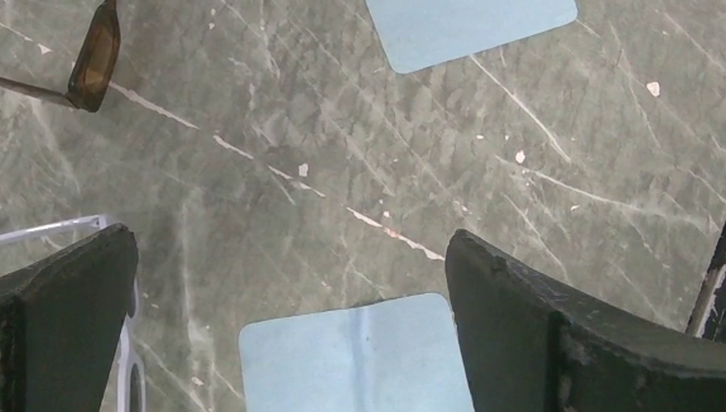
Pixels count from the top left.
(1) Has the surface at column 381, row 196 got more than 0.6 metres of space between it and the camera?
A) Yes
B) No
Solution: B
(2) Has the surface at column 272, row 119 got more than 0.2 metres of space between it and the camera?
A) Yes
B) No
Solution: A
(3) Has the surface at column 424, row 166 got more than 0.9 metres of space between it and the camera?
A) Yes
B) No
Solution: B
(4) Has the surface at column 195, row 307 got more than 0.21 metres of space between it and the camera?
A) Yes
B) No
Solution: A
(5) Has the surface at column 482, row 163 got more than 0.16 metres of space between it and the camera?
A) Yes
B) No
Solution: A
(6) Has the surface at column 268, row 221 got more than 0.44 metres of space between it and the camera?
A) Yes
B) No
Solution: B
